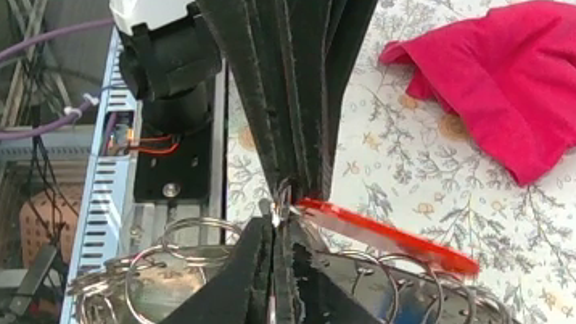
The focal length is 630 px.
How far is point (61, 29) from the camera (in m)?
0.723
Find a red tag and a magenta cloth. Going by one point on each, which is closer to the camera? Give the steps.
Red tag: pixel (317, 208), depth ≈ 15.9 cm
Magenta cloth: pixel (507, 70), depth ≈ 62.8 cm
Comparison: 15.9 < 62.8
Closer: red tag
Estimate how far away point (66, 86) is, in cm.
67.3
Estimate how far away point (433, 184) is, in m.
0.599
